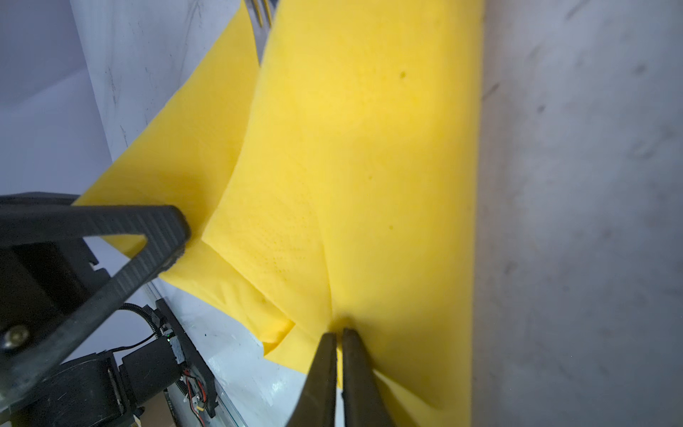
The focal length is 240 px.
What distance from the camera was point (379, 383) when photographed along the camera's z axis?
0.274 ft

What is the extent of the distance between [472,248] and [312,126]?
2.13 inches

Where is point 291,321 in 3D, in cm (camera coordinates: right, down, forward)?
(-2.3, 5.4, 12.0)

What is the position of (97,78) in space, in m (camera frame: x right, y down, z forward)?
(-0.363, -0.182, 0.361)

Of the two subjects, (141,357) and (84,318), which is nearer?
(84,318)

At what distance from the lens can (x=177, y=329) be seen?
0.335 meters

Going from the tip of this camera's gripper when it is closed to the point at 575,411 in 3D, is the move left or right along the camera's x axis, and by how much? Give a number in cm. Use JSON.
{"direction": "right", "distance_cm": 5.6}

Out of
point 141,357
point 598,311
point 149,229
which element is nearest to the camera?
point 598,311

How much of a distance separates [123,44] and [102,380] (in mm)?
334

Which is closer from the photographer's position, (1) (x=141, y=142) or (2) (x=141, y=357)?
(1) (x=141, y=142)

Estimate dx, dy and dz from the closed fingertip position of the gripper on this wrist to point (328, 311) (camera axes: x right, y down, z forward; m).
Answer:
(-0.002, -0.011, 0.003)

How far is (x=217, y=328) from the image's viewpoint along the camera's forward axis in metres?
0.224

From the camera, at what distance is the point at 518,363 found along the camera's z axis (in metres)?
0.061

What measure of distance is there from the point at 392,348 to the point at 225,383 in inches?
9.99

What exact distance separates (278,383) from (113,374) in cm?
25.8

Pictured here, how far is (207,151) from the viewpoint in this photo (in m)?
0.106

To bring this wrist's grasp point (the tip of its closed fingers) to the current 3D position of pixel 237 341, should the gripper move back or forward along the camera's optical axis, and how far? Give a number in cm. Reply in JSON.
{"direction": "forward", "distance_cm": 10.3}

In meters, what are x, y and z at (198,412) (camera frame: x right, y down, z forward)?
(-0.201, 0.278, 0.344)

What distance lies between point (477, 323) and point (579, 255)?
29 mm

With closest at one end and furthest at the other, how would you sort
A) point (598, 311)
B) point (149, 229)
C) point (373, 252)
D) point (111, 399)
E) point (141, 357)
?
1. point (598, 311)
2. point (373, 252)
3. point (149, 229)
4. point (111, 399)
5. point (141, 357)

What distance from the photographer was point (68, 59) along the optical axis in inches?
15.96

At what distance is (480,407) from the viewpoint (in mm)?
70

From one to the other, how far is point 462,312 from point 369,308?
0.029 metres

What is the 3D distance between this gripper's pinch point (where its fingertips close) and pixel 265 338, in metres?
0.055

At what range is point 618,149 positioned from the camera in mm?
42

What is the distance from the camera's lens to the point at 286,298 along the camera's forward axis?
0.347ft

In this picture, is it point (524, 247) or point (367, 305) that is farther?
point (367, 305)
